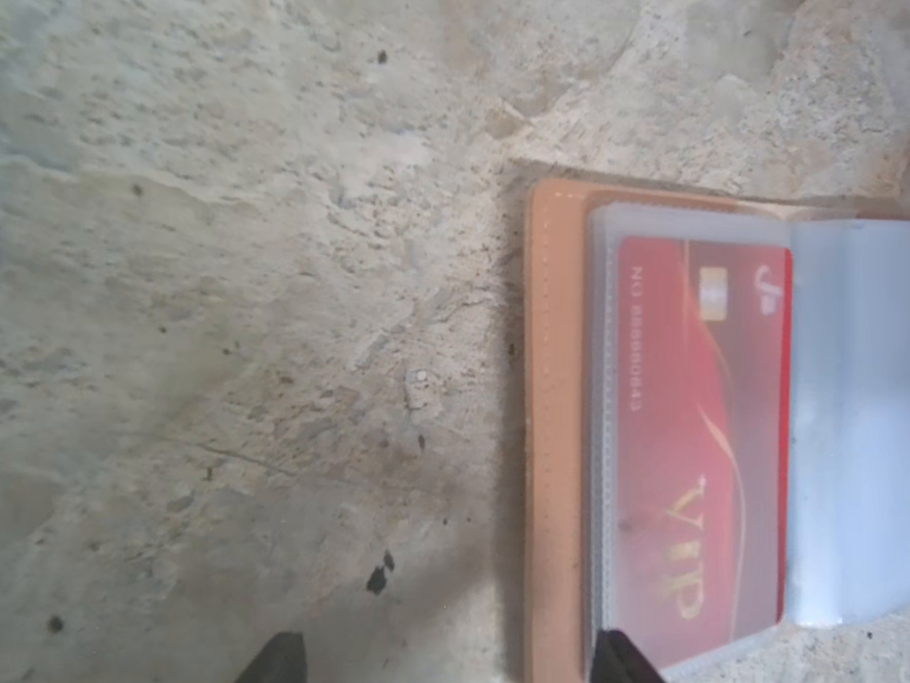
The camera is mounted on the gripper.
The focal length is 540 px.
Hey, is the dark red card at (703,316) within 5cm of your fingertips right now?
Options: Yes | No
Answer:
No
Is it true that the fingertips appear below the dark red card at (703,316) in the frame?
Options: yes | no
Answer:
yes
